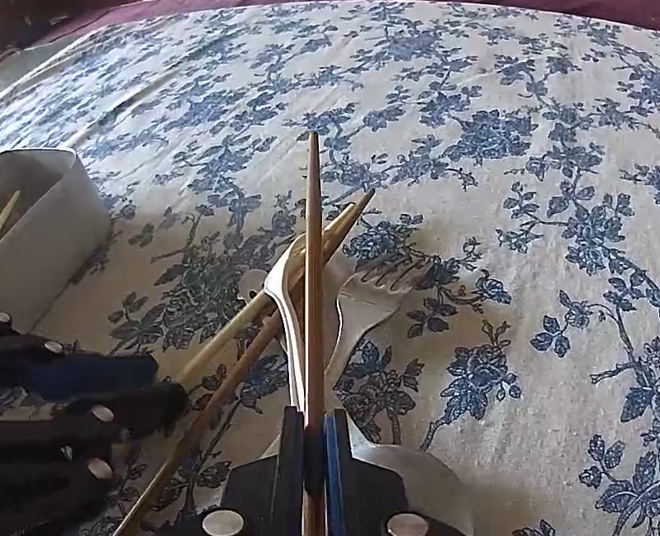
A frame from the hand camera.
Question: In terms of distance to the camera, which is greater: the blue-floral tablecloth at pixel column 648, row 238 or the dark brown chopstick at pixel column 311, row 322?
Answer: blue-floral tablecloth

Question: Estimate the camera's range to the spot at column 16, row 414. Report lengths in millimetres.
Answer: 211

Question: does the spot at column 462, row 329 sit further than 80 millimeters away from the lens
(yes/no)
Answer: yes

